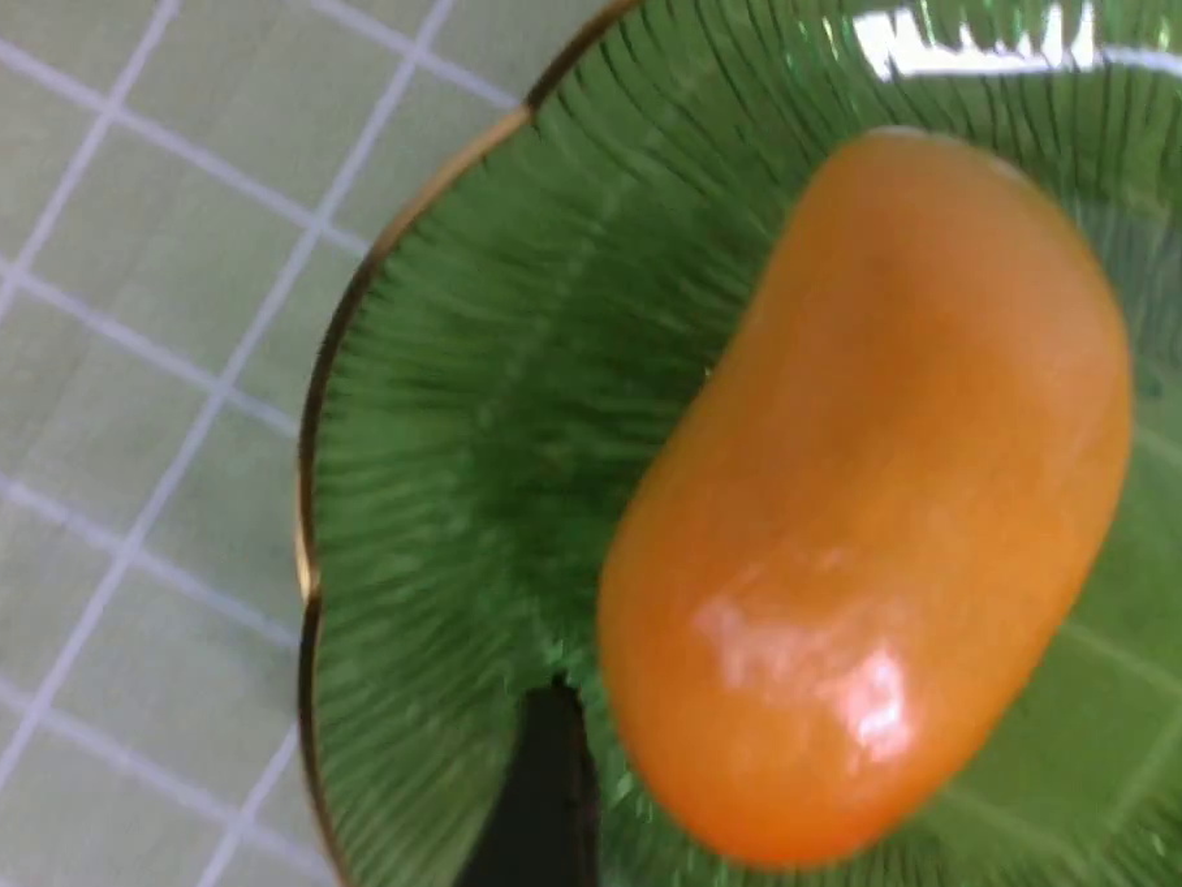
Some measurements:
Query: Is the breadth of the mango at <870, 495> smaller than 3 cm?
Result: No
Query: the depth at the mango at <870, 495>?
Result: About 15.3 cm from the camera.
